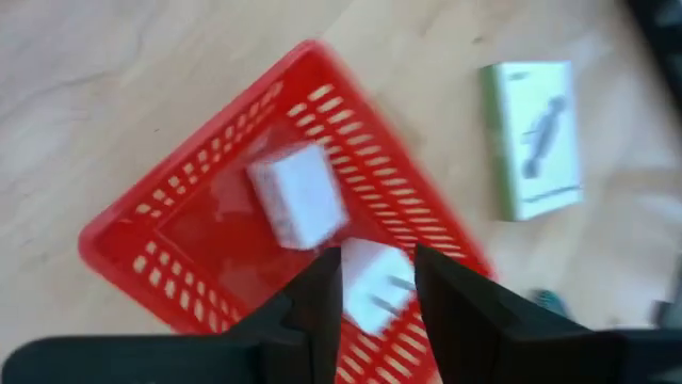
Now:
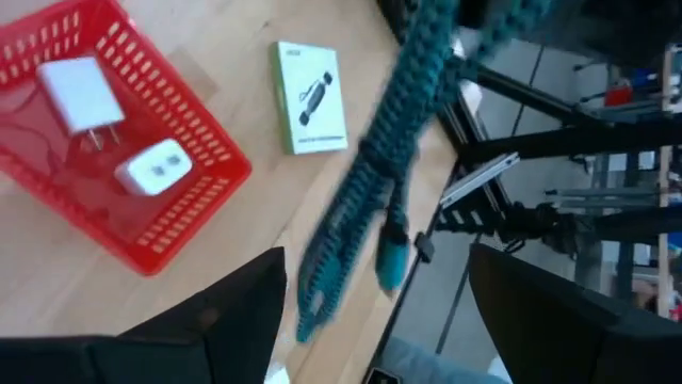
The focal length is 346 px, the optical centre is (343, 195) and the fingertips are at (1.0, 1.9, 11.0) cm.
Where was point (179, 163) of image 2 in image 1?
[400, 286]
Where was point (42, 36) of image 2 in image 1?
[239, 122]
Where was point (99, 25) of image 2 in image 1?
[300, 91]
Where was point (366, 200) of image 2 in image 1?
out of view
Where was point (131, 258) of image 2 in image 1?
out of view
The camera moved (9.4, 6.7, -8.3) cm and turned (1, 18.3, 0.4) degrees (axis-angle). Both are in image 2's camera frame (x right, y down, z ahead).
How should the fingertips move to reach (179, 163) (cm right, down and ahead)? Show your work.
In image 1: (400, 286)
Lens distortion: small
Corrected for the turn = (400, 286) rotated by (-1, -18.3, -0.4) degrees = (289, 292)
Shift in y = 292 − 163 = 129 px
Pixels from centre = 292 − 195 = 97 px
Depth = (focal length × move down − pixels from centre × move ahead) / shift = (346 × 6.7 − 97 × (-8.3)) / 129 = (2318.2 − (-805.1)) / 129 = 3123.3 / 129 = 24.2 cm
Right of the camera = (x − centre x) × depth / focal length = (179 − 343) × 24.2 / 346 = -11.5 cm
Down from the camera = (y − centre y) × depth / focal length = (163 − 195) × 24.2 / 346 = -2.2 cm
Offset = (right, down, depth) − fingertips = (-11.5, -2.2, 24.2) − (1.0, 1.9, 11.0) = (-12.5, -4.1, 13.2) cm
Would closing now pinch that exact spot? no
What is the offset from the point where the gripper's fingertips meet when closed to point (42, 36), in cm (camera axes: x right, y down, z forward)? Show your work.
In image 1: (239, 122)
Lens distortion: small
Corrected for the turn = (239, 122) rotated by (-1, -18.3, -0.4) degrees = (101, 118)
Shift in y = 118 − 36 = 82 px
Pixels from centre = 118 − 195 = -77 px
Depth = (focal length × move down − pixels from centre × move ahead) / shift = (346 × 6.7 − (-77) × (-8.3)) / 82 = (2318.2 − 639.1) / 82 = 1679.1 / 82 = 20.5 cm
Right of the camera ≈ -18.1 cm
Down from the camera ≈ -9.5 cm
Offset = (right, down, depth) − fingertips = (-18.1, -9.5, 20.5) − (1.0, 1.9, 11.0) = (-19.1, -11.4, 9.5) cm
Would closing now pinch that exact spot? no
